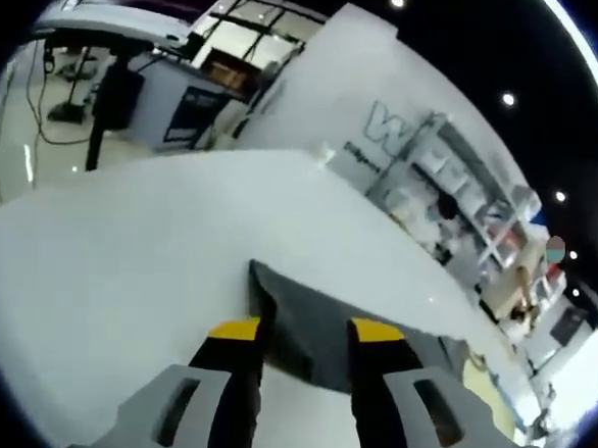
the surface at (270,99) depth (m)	2.06
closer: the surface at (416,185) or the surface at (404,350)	surface at (404,350)
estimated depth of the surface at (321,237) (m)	0.30
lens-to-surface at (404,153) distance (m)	2.32
